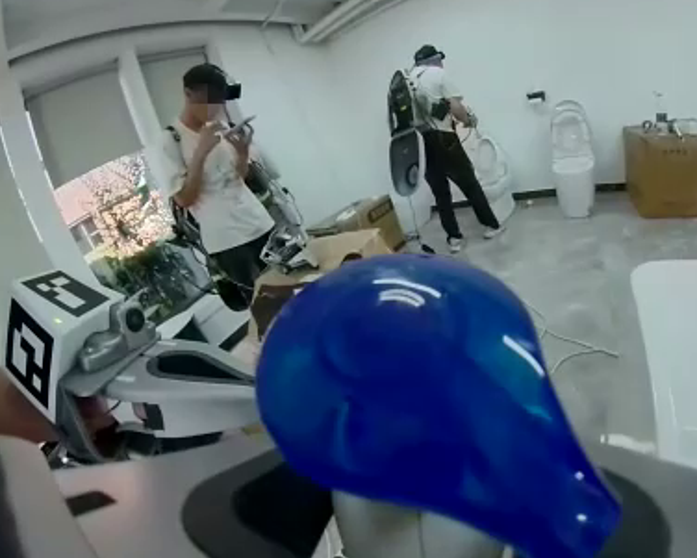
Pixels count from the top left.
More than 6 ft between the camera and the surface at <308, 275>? No.
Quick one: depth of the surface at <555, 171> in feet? 6 ft.
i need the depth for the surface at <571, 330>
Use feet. 3 ft.
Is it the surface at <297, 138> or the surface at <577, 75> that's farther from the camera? The surface at <297, 138>.
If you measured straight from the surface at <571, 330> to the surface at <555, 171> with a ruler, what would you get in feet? 5 ft.
